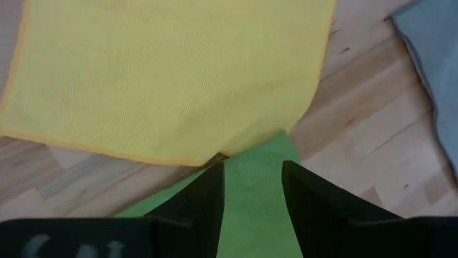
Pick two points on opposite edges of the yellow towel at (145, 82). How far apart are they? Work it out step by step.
Actual size ≈ 31.5 cm
Endpoints: (7, 82), (318, 82)
Apparent size = 318 − 7 = 311 px
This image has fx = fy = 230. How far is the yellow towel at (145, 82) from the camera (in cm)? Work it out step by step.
Distance = focal length × actual size / apparent size = 230 × 31.5 / 311 = 23.3 cm
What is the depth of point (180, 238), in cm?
4.6
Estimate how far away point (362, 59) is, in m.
0.298
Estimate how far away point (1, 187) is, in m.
0.208
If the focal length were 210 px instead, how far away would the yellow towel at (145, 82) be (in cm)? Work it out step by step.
Distance = focal length × actual size / apparent size = 210 × 31.5 / 311 = 21.3 cm
